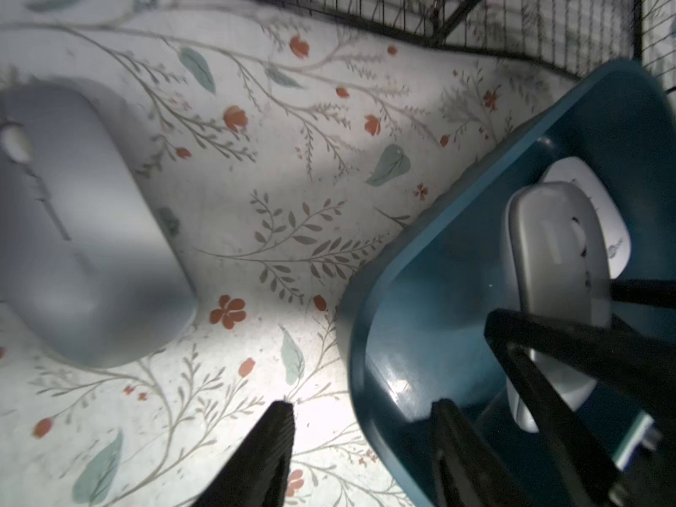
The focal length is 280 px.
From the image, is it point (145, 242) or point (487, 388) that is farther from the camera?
point (487, 388)

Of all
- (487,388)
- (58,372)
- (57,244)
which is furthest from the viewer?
(487,388)

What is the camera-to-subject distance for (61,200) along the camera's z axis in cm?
11.2

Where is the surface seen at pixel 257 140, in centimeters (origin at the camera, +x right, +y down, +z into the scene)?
(-4.2, -5.6, 15.4)

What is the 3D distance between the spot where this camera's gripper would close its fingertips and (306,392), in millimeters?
74

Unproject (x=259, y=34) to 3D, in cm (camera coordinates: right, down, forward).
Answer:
(-4.1, -10.8, 15.3)

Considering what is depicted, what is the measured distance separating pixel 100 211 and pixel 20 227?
0.95 inches

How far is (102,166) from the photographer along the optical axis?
11.8 centimetres

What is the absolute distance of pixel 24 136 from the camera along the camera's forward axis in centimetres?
11.2

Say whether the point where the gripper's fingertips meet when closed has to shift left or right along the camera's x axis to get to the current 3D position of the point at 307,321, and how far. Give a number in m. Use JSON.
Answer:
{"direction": "left", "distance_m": 0.023}

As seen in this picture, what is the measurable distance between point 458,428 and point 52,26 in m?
0.21

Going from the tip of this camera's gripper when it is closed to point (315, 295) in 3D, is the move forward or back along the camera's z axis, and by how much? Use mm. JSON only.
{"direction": "forward", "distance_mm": 68}

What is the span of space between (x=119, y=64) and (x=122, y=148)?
3.6cm

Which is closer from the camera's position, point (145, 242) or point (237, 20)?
point (145, 242)

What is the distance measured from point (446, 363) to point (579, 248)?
9.7cm

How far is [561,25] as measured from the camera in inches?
8.34

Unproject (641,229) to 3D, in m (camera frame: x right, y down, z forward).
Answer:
(0.216, -0.016, 0.186)

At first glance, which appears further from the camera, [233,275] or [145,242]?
[233,275]

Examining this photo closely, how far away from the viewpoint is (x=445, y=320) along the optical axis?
0.581 ft

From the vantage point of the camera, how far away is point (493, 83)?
0.644ft

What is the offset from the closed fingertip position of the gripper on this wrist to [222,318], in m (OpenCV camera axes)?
(-0.065, -0.019, 0.055)

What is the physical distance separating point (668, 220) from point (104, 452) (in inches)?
13.52

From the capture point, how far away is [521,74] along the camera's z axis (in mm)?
203

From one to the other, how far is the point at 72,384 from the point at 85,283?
0.171ft

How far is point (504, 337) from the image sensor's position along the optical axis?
0.360 feet

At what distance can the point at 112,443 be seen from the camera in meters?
0.14

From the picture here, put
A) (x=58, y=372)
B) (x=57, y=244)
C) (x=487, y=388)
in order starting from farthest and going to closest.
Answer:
1. (x=487, y=388)
2. (x=58, y=372)
3. (x=57, y=244)
